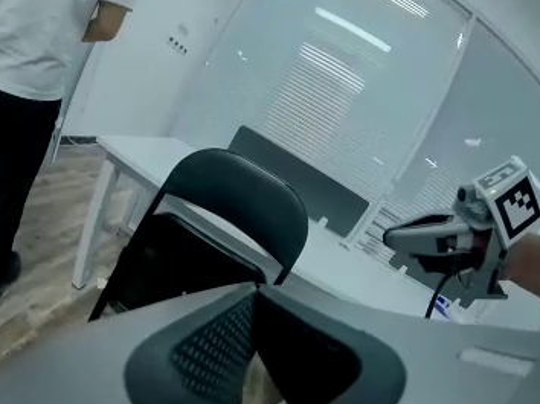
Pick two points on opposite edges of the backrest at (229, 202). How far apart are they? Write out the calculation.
Actual size ~ 39.6 cm
Edges: (174, 170), (304, 245)
Size in pixels = sqrt((304 - 174)**2 + (245 - 170)**2) = 150 px
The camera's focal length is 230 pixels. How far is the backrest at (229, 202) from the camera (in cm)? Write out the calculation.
Depth = focal length * actual size / size in pixels = 230 * 39.6 / 150 = 60.7 cm
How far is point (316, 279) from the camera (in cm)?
59.1
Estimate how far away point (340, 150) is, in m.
1.088
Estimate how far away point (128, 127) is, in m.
2.249
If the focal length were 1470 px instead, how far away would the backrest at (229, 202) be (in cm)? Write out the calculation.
Depth = focal length * actual size / size in pixels = 1470 * 39.6 / 150 = 388.1 cm
